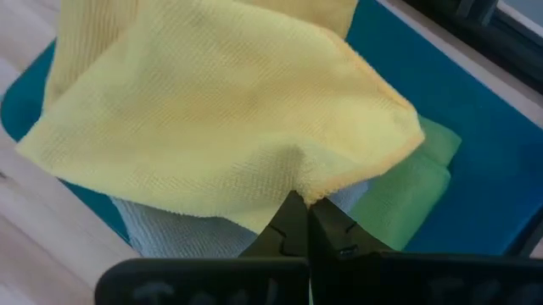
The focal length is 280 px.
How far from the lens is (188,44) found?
4.48 inches

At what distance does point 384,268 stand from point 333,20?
0.137 metres

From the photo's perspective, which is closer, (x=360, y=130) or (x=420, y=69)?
(x=360, y=130)

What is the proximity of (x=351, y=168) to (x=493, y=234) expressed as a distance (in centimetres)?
11.0

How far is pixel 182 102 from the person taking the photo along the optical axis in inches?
4.76

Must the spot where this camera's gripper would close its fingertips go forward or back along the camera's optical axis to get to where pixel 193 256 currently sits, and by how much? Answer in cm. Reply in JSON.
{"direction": "forward", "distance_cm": 2.5}

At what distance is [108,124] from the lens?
0.119 meters

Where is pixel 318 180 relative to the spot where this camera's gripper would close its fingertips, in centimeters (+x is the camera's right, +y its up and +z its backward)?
(0.6, 0.9, 0.9)

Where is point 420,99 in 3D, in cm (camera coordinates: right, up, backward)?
(9.6, 3.5, -17.9)

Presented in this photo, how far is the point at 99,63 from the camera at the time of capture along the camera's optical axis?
11.9cm

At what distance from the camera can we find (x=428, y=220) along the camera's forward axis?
186 millimetres

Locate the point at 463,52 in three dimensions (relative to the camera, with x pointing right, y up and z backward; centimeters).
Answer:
(14.7, 7.8, -20.9)

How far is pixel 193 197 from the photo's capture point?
11.6 cm

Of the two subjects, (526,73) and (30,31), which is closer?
(526,73)

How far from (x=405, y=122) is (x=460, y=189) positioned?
9.4 centimetres

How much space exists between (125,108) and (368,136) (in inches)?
4.17

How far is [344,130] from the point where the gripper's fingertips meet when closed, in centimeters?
3.8

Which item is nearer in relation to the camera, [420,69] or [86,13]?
[86,13]

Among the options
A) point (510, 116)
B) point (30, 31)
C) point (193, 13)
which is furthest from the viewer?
point (30, 31)

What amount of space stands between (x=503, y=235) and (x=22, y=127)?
270 mm

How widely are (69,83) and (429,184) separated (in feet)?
0.704

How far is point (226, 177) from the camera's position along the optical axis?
0.368ft

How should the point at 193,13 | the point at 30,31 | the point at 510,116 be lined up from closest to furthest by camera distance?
1. the point at 193,13
2. the point at 510,116
3. the point at 30,31

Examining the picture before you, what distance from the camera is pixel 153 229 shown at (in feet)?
0.436

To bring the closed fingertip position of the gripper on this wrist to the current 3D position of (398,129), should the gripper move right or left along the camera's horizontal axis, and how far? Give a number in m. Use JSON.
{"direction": "right", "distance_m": 0.046}

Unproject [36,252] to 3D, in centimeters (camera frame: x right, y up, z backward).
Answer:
(-18.1, -7.6, -21.0)

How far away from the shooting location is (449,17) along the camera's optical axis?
0.661ft
